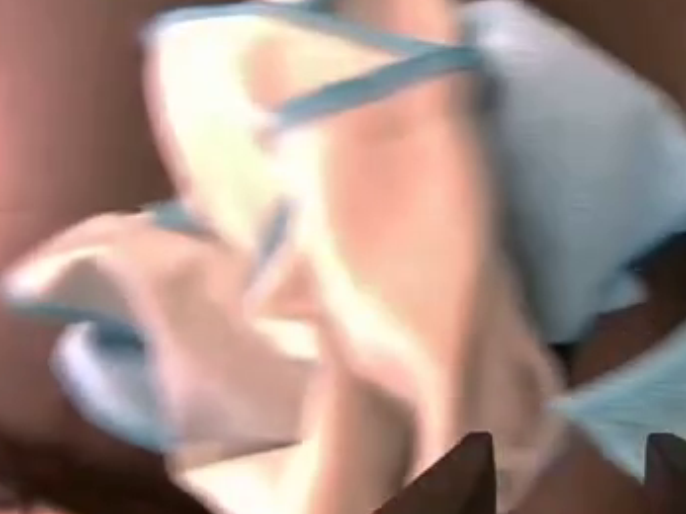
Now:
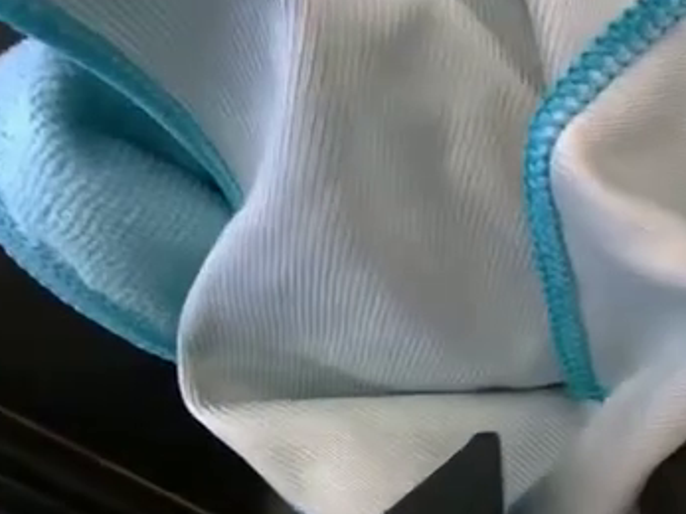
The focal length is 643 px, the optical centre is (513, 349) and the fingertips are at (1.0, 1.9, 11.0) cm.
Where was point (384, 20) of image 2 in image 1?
[175, 274]
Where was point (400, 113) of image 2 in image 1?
[191, 304]
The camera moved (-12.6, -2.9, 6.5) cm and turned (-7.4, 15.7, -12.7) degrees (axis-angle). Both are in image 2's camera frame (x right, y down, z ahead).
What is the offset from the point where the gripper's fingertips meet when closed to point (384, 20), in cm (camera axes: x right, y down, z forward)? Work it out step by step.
In image 1: (175, 274)
Lens distortion: small
With the camera's turn undone = (175, 274) rotated by (7.4, -15.7, 12.7) degrees = (-69, 47)
Disparity in x = -69 - 384 = -453 px
Pixels from centre = -69 - 513 = -582 px
Depth = (focal length * move right - pixels from centre * move ahead) / disparity = (643 * (-12.6) - (-582) * 6.5) / (-453) = (-8101.8 - (-3783)) / (-453) = -4318.8 / (-453) = 9.5 cm
Right of the camera = (x - centre x) * depth / focal length = (384 - 513) * 9.5 / 643 = -1.9 cm
Down from the camera = (y - centre y) * depth / focal length = (20 - 349) * 9.5 / 643 = -4.9 cm
Offset = (right, down, depth) - fingertips = (-1.9, -4.9, 9.5) - (1.0, 1.9, 11.0) = (-2.9, -6.8, -1.5) cm
Would the fingertips close on that exact spot? no
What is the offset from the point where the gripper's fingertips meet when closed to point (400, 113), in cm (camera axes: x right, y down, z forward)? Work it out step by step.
In image 1: (191, 304)
Lens distortion: small
With the camera's turn undone = (191, 304) rotated by (7.4, -15.7, 12.7) degrees = (-51, 91)
Disparity in x = -51 - 400 = -451 px
Pixels from centre = -51 - 513 = -564 px
Depth = (focal length * move right - pixels from centre * move ahead) / disparity = (643 * (-12.6) - (-564) * 6.5) / (-451) = (-8101.8 - (-3666)) / (-451) = -4435.8 / (-451) = 9.8 cm
Right of the camera = (x - centre x) * depth / focal length = (400 - 513) * 9.8 / 643 = -1.7 cm
Down from the camera = (y - centre y) * depth / focal length = (113 - 349) * 9.8 / 643 = -3.6 cm
Offset = (right, down, depth) - fingertips = (-1.7, -3.6, 9.8) - (1.0, 1.9, 11.0) = (-2.7, -5.5, -1.2) cm
Would the fingertips close on that exact spot? no
